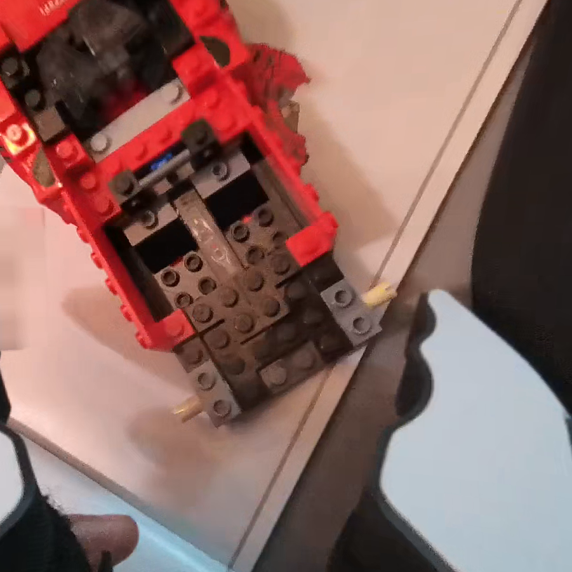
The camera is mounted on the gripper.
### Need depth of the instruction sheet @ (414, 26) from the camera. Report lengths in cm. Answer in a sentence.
The distance from the camera to the instruction sheet @ (414, 26) is 15.9 centimetres.

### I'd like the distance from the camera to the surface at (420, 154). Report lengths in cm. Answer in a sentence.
The z-distance from the camera to the surface at (420, 154) is 15.3 centimetres.

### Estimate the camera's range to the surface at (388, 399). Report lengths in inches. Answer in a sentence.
The estimated depth of the surface at (388, 399) from the camera is 5.7 inches.

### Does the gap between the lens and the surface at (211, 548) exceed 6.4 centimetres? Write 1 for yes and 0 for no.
1

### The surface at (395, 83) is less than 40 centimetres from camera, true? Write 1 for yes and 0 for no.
1

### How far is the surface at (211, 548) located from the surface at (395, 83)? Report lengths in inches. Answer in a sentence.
Measured point to point, the surface at (211, 548) and the surface at (395, 83) are 5.6 inches apart.

